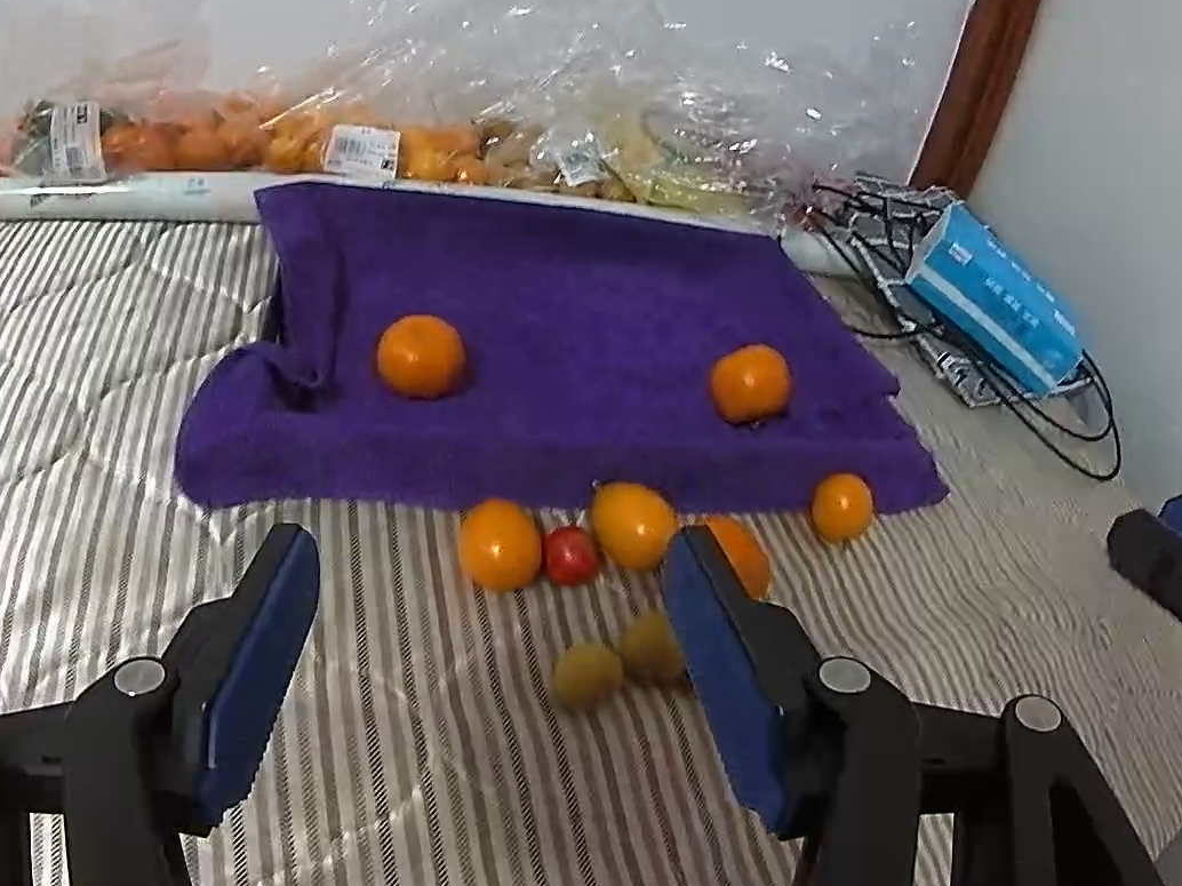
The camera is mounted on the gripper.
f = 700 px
What's the orange at (417, 351)'s width? Tell me briefly.
Answer:
The estimated width of the orange at (417, 351) is 4.1 centimetres.
In the actual world, the orange at (417, 351) is how far from the purple terry towel at (595, 325)? Use a full sentence.
Answer:
The actual distance between the orange at (417, 351) and the purple terry towel at (595, 325) is close to 12.8 centimetres.
Could you check which is nearer to the camera, the striped bedcover or the orange at (417, 351)? Use a full sentence.
Answer:
Of the striped bedcover and the orange at (417, 351), the camera is closer to the striped bedcover.
